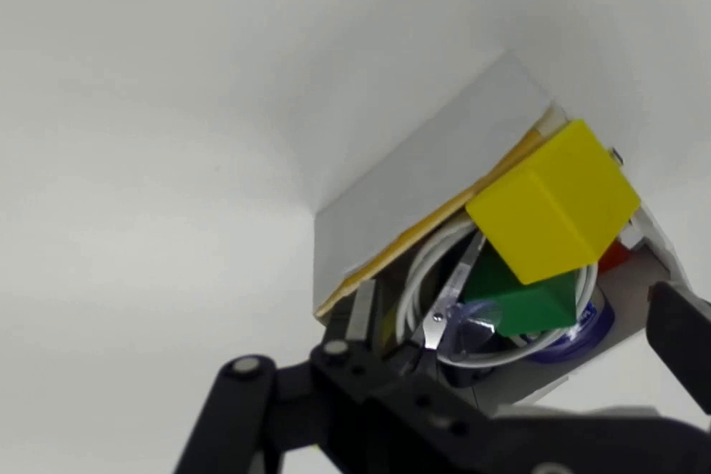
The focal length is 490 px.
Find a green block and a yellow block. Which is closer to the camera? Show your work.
Green block: at (528, 304), depth ≈ 27.6 cm
Yellow block: at (553, 203), depth ≈ 20.1 cm
Compare the depths: 20.1 < 27.6
Closer to the camera: yellow block
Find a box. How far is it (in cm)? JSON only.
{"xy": [424, 178], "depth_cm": 28.0}
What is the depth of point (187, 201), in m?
0.334
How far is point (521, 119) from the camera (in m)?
0.243
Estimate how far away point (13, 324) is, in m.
0.374
